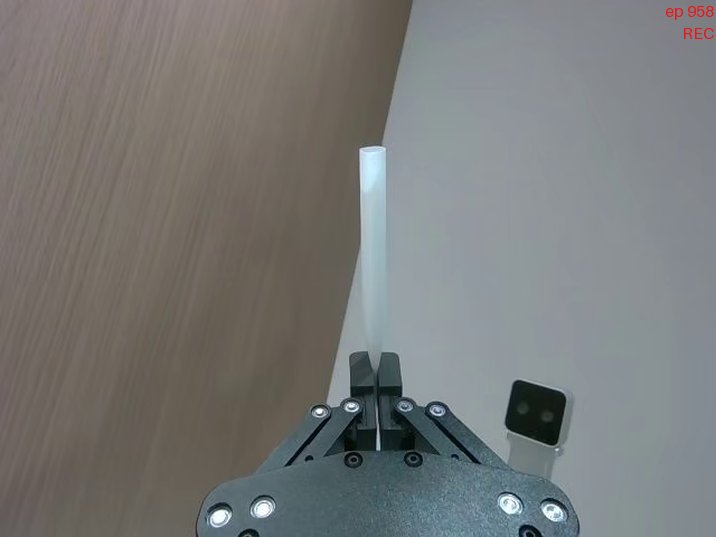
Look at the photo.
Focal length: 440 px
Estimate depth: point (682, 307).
Around 68.4 cm
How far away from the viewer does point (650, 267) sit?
Around 70.7 cm
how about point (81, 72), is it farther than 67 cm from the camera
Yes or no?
No
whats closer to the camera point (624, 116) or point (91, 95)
Point (91, 95)
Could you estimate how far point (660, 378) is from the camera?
Around 68.0 cm
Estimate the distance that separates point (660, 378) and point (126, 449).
Around 74.1 cm
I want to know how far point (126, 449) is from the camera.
Around 40.9 cm
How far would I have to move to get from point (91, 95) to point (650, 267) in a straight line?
Around 78.5 cm
